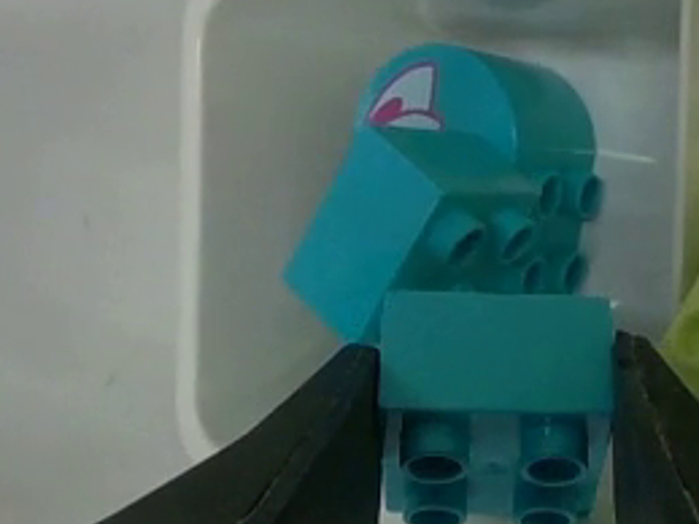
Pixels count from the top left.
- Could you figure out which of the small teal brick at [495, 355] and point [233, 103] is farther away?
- That would be point [233, 103].
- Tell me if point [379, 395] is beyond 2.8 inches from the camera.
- yes
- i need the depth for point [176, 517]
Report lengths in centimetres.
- Around 9.2 centimetres.
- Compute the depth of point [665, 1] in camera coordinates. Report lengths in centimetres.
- Estimated at 17.7 centimetres.
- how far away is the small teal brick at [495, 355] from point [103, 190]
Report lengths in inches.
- That's roughly 7.9 inches.
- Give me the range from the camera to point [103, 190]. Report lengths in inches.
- 12.3 inches.
